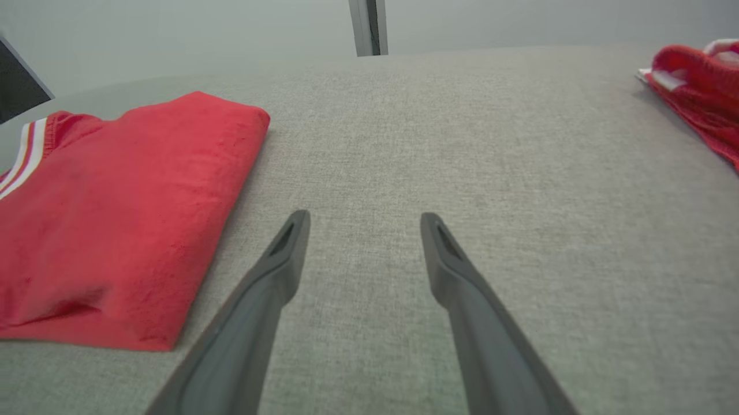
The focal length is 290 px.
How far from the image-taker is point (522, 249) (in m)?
0.129

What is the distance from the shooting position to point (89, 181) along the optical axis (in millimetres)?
146

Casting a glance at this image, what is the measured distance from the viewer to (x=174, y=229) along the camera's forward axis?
0.128 m

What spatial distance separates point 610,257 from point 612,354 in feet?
0.138

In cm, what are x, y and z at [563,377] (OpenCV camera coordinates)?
(6.9, 6.1, 9.6)

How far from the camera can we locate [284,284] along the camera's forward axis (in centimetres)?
8.1

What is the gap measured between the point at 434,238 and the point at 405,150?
0.345ft

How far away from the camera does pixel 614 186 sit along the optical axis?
14.7 cm

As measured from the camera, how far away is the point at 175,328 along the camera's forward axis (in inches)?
4.61

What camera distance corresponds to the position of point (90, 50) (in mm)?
693

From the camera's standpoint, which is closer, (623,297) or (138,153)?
(623,297)

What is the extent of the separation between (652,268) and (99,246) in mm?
243

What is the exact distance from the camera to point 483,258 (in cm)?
12.8

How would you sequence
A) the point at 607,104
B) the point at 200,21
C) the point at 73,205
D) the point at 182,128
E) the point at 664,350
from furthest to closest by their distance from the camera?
the point at 200,21, the point at 607,104, the point at 182,128, the point at 73,205, the point at 664,350

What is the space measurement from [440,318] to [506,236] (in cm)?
5.2

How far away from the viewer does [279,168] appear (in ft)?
0.623

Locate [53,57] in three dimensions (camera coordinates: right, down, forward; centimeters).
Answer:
(-84.7, -39.6, 71.3)

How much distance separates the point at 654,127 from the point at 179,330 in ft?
0.963

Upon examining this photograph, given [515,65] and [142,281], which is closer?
[142,281]

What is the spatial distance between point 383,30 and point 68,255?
64.3 centimetres

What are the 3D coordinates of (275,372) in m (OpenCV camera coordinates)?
(-0.035, 0.065, 0.108)

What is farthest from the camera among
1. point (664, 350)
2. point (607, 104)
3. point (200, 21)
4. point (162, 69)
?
point (162, 69)

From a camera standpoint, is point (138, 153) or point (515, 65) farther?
point (515, 65)
